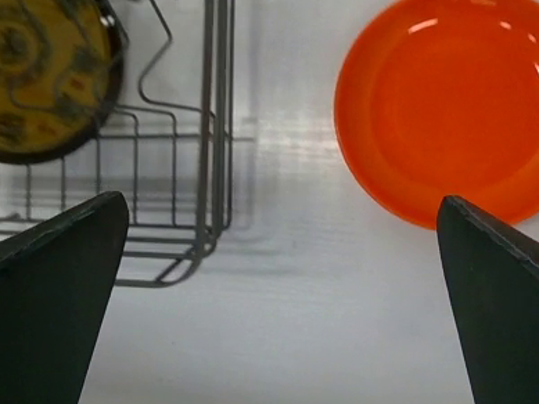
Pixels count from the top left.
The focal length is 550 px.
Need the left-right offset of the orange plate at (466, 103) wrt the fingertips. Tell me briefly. I'd say 10.6 cm right.
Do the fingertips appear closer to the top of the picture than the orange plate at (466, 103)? No.
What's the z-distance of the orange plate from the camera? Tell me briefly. It's about 33.3 cm away.
